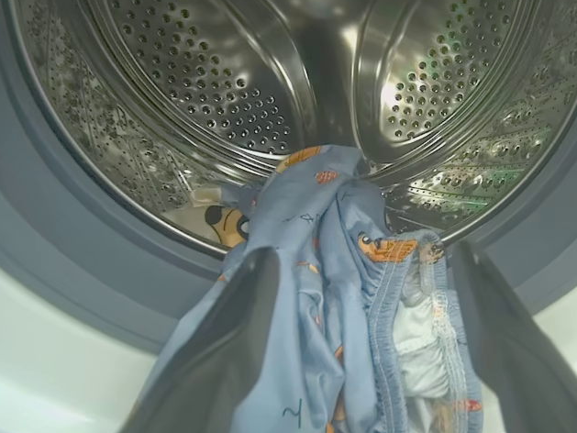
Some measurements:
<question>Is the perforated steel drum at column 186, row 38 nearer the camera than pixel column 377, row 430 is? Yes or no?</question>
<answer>No</answer>
